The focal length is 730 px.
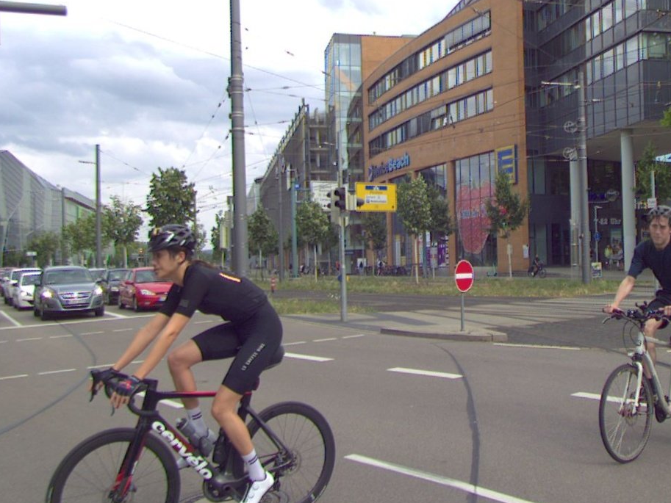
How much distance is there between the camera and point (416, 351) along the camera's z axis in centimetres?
1152

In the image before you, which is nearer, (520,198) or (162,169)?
(162,169)

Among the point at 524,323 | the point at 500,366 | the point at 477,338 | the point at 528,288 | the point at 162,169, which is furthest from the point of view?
the point at 162,169

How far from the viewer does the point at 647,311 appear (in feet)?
17.7

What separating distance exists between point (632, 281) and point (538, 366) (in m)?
4.27

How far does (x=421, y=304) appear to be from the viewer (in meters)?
24.9

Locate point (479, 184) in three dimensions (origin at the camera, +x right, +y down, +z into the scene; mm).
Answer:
(12774, -5655, 63346)

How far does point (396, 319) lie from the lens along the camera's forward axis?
59.7ft

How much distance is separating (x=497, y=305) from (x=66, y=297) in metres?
13.3

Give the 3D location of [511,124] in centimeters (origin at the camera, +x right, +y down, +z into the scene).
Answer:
(1450, -1000, 5859)

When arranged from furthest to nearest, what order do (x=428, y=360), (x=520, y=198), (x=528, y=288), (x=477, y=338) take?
(x=520, y=198), (x=528, y=288), (x=477, y=338), (x=428, y=360)

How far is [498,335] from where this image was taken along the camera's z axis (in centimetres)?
1340

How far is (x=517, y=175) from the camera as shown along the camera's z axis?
57883mm

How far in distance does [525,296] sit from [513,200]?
72.4 ft

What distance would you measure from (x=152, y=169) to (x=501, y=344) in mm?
24929

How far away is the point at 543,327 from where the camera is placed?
16.0 meters

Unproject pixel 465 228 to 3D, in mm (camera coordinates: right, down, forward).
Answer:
(11899, -2038, 65588)

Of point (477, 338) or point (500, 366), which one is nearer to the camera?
point (500, 366)

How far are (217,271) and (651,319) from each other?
3.61 metres

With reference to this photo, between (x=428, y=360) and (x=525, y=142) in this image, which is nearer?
(x=428, y=360)

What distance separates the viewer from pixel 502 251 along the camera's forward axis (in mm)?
60097

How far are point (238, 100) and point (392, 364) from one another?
629 inches

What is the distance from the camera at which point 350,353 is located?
11.8m
